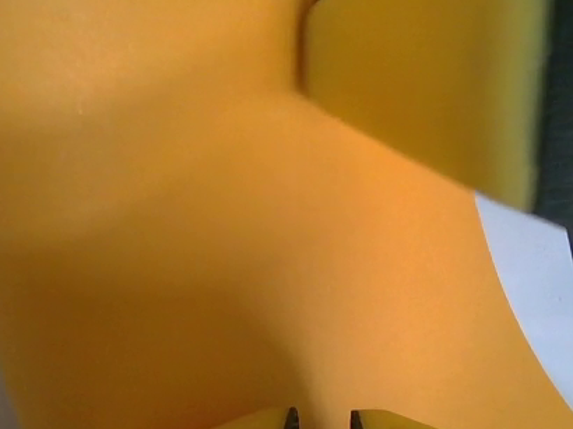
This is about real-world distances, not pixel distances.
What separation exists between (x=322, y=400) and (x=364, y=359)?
0.011 metres

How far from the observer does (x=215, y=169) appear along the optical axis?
3.41 inches

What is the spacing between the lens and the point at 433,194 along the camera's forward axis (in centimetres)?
11.3

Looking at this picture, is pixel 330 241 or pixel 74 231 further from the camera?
pixel 330 241

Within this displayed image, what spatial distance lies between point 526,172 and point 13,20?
65 mm

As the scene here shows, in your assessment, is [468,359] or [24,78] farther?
[468,359]

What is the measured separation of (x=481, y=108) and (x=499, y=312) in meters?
0.078

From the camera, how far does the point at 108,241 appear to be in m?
0.079

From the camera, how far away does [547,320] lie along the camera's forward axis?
136 millimetres

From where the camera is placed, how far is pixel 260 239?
0.091m

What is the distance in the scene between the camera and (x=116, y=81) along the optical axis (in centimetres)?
7.9

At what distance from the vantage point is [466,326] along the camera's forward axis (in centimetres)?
11.8

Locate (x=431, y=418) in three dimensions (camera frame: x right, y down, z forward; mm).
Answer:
(30, 43, 113)

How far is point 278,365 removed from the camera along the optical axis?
0.094 m

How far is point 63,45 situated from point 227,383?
0.181ft

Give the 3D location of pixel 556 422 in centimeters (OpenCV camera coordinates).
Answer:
(7.0, 5.4, 13.8)

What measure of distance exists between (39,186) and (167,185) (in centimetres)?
1.7

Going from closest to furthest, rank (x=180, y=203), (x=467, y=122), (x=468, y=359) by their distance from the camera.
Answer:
(x=467, y=122) < (x=180, y=203) < (x=468, y=359)

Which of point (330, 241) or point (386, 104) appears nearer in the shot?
point (386, 104)

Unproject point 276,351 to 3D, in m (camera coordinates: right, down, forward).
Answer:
(-0.002, 0.023, 0.093)

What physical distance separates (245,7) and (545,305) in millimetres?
103

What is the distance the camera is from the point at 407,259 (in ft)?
0.357

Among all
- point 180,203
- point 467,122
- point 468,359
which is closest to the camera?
point 467,122
